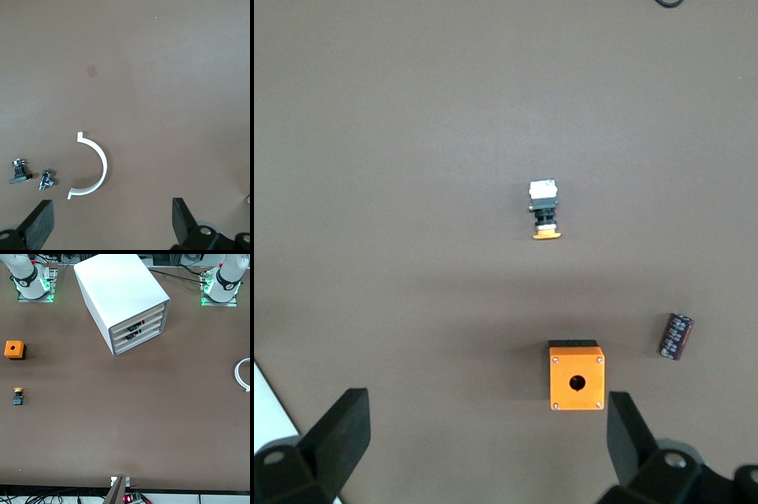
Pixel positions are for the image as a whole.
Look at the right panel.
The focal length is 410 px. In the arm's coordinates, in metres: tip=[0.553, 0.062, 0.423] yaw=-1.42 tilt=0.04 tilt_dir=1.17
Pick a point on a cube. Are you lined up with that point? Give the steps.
Cube: pixel (577, 375)
Going straight down, the gripper lands at: (519, 267)
Gap right in the picture ≈ 0.078 m
Gap up in the picture ≈ -0.138 m
Picture right, in the arm's axes = (cos(yaw), sin(yaw)) = (cos(-1.42), sin(-1.42)) = (0.150, -0.989)
Picture up, in the arm's axes = (-sin(yaw), cos(yaw)) = (0.989, 0.150)
Move = gap right * picture right + gap up * picture up = 0.078 * (0.150, -0.989) + (-0.138) * (0.989, 0.150) = (-0.125, -0.098) m
New position = tip + move = (0.553, 0.062) + (-0.125, -0.098) = (0.428, -0.036) m
Distance to move = sqrt((-0.125)^2 + (-0.098)^2) = 0.159 m
Lined up (within 0.02 m)? 0.159 >= 0.02, so no
